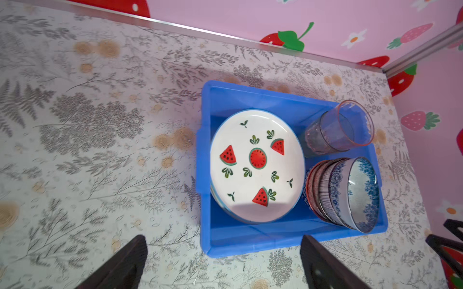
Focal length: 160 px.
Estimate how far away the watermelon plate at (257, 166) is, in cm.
30.4
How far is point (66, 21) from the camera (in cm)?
31.1
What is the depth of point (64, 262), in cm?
24.1
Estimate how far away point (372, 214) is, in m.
0.291
